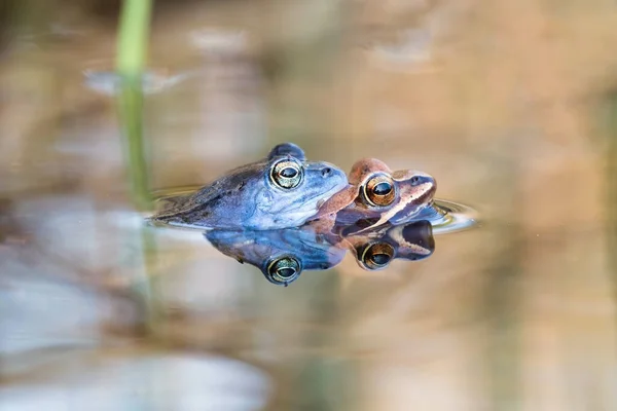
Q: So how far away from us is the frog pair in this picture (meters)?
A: About 0.264 metres
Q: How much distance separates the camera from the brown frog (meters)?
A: About 0.262 metres
